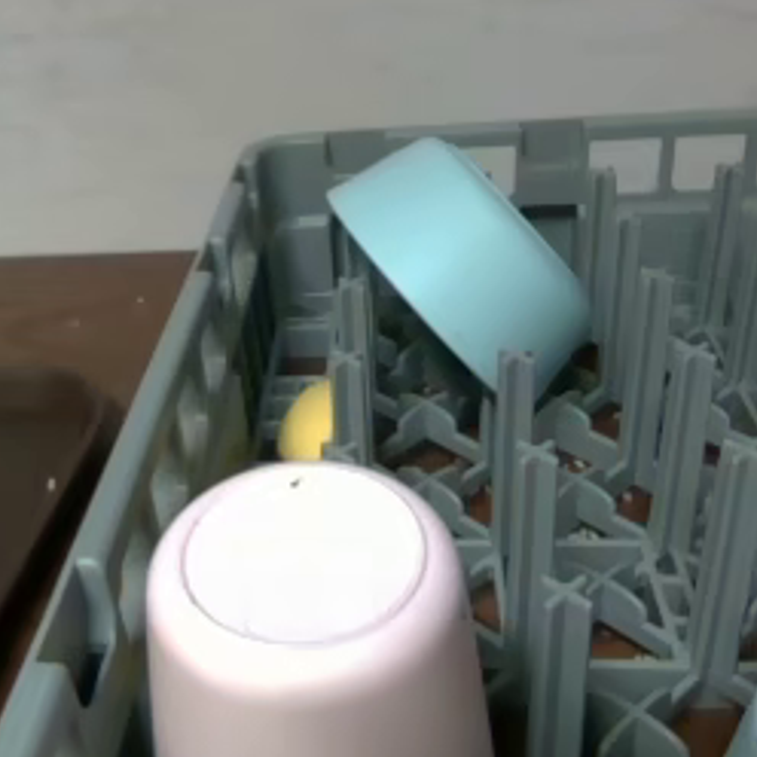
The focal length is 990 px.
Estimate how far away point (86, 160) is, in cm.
61.2
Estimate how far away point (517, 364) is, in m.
0.30
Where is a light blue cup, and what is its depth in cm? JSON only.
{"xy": [480, 279], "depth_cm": 34.5}
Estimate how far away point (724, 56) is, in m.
0.53
